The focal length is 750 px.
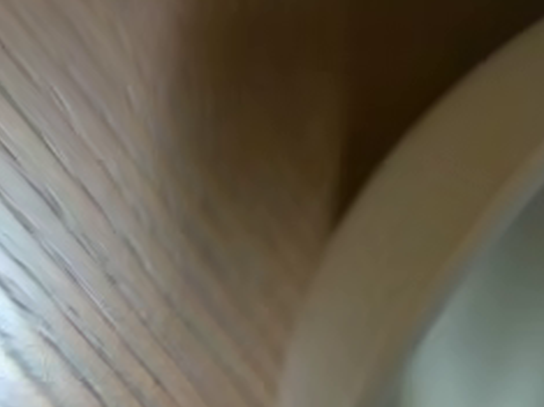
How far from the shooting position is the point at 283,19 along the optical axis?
14.4 cm

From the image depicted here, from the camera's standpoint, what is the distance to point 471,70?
0.499 feet

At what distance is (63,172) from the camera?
0.471ft

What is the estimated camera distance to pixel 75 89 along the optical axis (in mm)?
141

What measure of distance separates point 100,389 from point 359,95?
0.080 m

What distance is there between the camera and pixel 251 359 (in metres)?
0.159

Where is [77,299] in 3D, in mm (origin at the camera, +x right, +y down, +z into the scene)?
(-39, 19, 149)

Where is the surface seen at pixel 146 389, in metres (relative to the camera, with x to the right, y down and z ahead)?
(-0.027, 0.040, 0.156)

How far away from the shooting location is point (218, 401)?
159 mm

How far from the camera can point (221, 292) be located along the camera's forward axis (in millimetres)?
154

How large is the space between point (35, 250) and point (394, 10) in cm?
8.3

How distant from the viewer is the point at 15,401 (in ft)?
0.499

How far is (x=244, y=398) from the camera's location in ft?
0.525

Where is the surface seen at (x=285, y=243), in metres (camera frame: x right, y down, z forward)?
(0.003, 0.009, 0.154)
